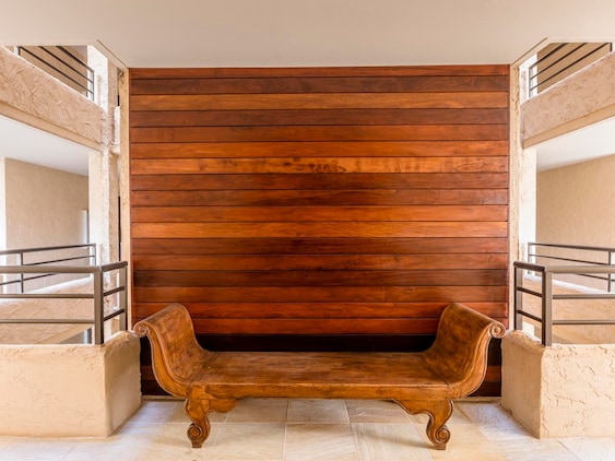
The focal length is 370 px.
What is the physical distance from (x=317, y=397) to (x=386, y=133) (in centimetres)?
179

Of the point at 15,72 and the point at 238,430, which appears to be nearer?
the point at 238,430

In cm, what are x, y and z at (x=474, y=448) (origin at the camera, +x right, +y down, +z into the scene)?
(94, 122, 208)

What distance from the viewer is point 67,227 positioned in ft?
24.7

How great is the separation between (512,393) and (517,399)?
0.18 ft

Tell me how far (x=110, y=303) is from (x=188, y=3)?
4417 millimetres

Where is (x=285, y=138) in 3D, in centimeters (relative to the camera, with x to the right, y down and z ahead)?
(-16, -66, 265)

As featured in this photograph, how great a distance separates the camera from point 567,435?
2.16 meters

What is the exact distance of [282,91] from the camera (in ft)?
8.72

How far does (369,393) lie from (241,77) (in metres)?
2.24

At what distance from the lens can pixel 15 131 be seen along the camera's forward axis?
4262mm

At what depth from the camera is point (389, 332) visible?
8.73ft

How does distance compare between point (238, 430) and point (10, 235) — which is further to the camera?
point (10, 235)

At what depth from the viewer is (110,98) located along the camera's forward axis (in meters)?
5.61

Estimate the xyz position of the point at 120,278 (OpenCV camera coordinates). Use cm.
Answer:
(-131, 33, 260)

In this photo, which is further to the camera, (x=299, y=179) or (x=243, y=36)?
(x=299, y=179)

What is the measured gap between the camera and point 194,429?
6.82 feet

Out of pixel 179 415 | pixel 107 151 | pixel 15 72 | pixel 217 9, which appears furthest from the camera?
pixel 107 151

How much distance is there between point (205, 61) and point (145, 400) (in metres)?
2.42

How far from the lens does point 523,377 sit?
2.33m

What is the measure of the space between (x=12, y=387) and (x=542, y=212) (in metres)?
8.42

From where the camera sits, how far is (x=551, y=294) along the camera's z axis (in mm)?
2198

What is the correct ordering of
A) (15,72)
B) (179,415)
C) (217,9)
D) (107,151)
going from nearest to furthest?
(217,9)
(179,415)
(15,72)
(107,151)
